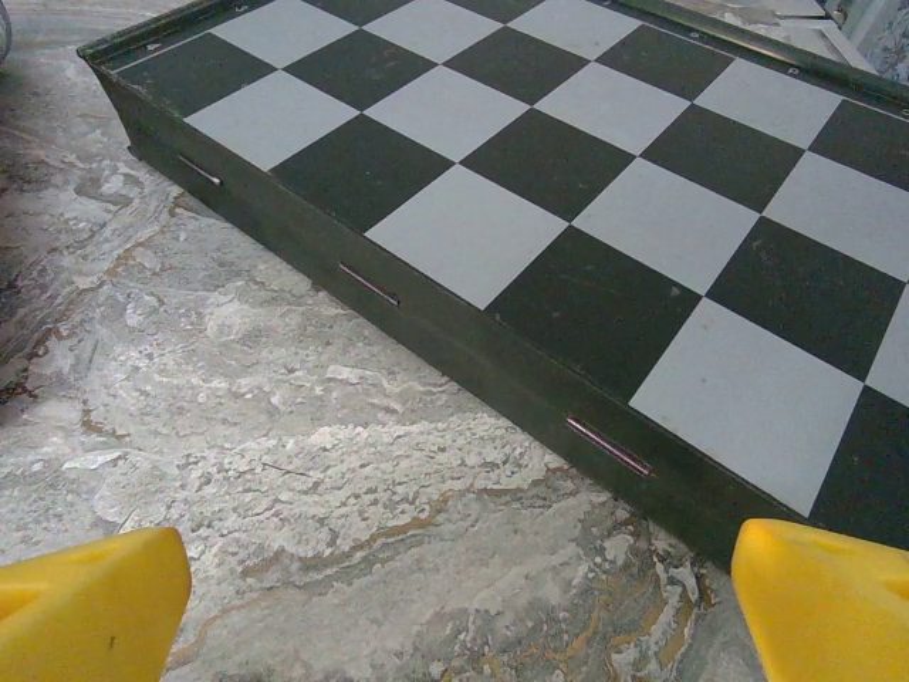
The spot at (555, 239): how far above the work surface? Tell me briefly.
It's 41 millimetres up.
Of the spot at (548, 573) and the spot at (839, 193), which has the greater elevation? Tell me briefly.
The spot at (839, 193) is higher.
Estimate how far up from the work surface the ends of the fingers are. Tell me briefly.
The tips are 49 millimetres up.
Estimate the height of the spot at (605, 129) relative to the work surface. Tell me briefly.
Its height is 41 millimetres.
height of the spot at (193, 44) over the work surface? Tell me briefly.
It's 41 millimetres up.
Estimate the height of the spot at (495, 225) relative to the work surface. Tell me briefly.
It's 41 millimetres up.
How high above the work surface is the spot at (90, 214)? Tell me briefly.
Its height is 0 millimetres.
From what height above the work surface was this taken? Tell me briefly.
It's 146 millimetres up.
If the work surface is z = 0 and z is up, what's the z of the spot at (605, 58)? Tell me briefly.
Its height is 41 millimetres.
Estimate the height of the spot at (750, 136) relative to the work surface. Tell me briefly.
It's 41 millimetres up.
